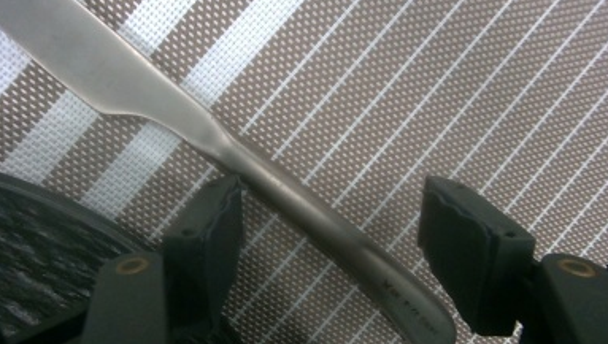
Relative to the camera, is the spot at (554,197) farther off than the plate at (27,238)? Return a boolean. true
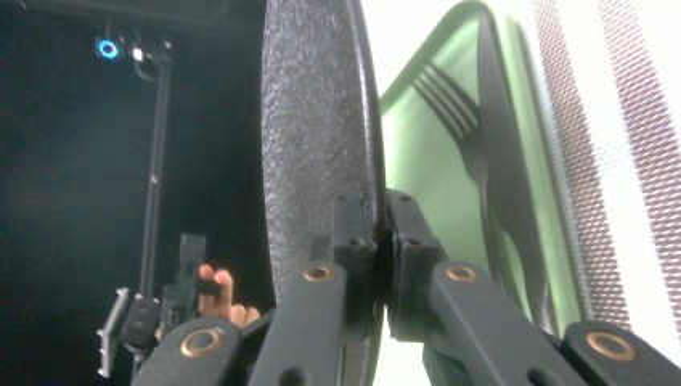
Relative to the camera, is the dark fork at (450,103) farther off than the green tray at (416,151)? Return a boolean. false
